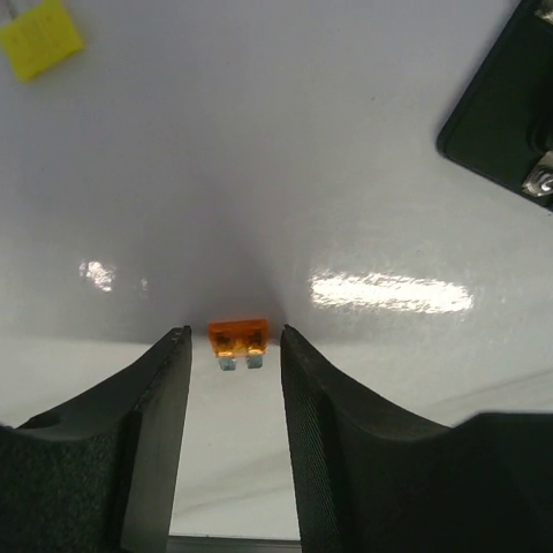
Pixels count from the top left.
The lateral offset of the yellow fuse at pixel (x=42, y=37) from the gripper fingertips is 0.041 m left.
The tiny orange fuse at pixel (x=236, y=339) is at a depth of 0.148 m.
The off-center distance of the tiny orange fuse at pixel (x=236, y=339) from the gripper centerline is 0.007 m right.
